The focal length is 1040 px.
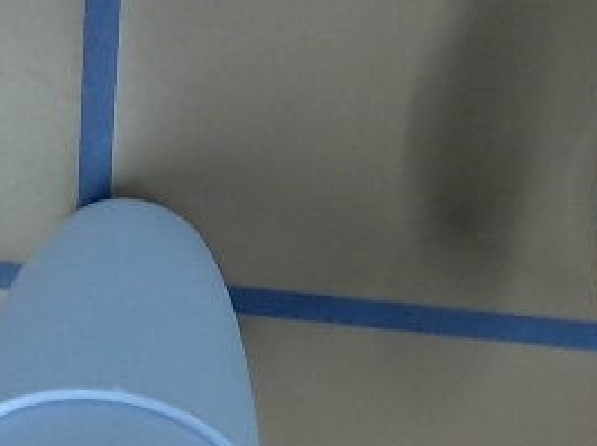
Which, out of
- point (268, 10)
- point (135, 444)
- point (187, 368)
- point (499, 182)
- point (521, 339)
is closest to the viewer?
point (135, 444)

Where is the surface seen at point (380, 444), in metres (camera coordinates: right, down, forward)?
(0.027, 0.073, 0.345)

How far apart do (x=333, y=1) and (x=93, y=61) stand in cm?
6.8

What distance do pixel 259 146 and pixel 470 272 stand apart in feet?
0.25

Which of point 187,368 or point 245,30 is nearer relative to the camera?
point 187,368

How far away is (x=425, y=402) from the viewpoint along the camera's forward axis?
0.34 m

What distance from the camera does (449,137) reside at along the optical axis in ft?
0.99

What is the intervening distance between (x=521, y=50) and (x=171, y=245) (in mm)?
110

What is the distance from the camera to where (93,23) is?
285mm

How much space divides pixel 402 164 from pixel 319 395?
8.2 centimetres

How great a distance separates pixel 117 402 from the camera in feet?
0.66

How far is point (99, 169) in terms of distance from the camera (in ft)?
0.99

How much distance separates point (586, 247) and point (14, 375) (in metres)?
0.18

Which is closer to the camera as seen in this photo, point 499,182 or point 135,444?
point 135,444

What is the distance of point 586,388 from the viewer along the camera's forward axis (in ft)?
1.11

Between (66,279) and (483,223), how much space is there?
0.13m

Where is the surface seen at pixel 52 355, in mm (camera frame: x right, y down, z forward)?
(-51, 27, 212)

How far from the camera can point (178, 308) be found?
0.805 feet

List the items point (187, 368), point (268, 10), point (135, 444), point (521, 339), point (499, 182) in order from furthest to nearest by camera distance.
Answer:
point (521, 339) → point (499, 182) → point (268, 10) → point (187, 368) → point (135, 444)

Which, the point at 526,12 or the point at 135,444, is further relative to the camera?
the point at 526,12

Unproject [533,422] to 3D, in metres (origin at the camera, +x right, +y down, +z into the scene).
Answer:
(0.075, 0.064, 0.343)

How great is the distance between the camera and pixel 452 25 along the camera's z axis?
29.0 cm

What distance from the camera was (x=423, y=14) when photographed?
0.947 feet
